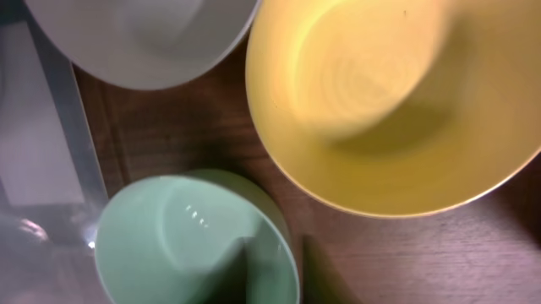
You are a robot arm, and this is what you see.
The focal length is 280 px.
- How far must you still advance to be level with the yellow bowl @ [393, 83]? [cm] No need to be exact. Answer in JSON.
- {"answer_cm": 8}
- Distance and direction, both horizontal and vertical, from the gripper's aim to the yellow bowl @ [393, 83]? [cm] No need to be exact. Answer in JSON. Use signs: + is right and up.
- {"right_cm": 7, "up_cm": 4}
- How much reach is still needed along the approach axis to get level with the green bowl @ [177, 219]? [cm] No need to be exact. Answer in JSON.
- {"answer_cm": 8}
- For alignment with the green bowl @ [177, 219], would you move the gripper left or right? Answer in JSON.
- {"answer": "left"}
